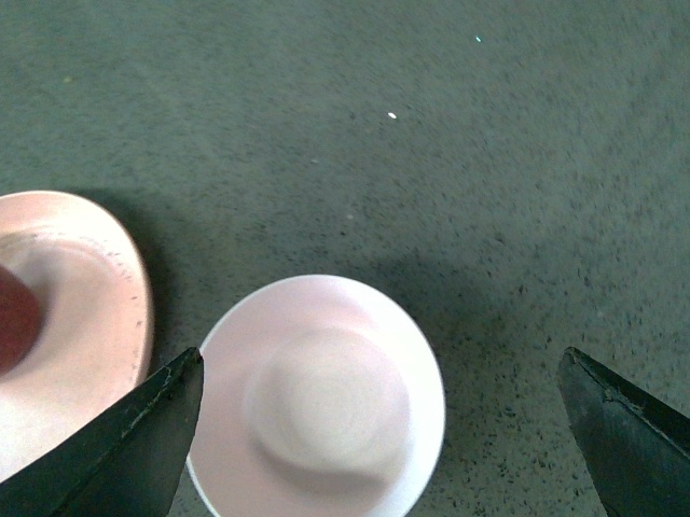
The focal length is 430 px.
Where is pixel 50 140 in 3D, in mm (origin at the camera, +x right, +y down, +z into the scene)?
(-248, -103, 357)

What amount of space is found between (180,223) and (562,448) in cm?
26.3

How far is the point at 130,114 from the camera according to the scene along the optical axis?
35.1cm

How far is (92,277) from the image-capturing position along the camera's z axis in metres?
0.286

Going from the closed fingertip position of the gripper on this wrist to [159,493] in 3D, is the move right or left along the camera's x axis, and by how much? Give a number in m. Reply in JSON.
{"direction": "left", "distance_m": 0.043}

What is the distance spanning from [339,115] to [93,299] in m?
0.210

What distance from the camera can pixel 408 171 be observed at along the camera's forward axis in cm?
28.0

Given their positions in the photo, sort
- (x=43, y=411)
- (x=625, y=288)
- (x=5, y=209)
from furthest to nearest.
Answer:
1. (x=5, y=209)
2. (x=43, y=411)
3. (x=625, y=288)

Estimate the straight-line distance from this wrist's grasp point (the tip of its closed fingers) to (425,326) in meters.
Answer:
0.142

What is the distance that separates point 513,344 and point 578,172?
0.116 metres

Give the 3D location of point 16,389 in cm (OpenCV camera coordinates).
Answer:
(-20.4, 7.8, 26.4)

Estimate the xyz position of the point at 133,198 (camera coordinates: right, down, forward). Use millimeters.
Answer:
(-156, -48, 313)

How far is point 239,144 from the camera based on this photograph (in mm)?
316

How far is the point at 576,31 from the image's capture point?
0.303m

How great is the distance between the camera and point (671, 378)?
206mm

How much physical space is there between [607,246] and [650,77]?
130 millimetres

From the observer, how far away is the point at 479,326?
9.13 inches

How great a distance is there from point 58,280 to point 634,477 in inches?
12.93

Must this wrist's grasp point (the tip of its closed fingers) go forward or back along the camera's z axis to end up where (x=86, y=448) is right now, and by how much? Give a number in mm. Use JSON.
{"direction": "back", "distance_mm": 33}

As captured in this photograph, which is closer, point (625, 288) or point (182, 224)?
point (625, 288)

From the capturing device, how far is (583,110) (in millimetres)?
275

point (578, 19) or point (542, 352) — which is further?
point (578, 19)

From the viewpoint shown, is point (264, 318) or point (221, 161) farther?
point (221, 161)

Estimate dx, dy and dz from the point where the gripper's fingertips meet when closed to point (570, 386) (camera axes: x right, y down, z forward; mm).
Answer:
(43, 5, -4)

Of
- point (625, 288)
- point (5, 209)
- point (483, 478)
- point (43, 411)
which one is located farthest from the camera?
point (5, 209)

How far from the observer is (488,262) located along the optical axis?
0.246 meters

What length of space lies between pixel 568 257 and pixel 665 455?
0.185 m
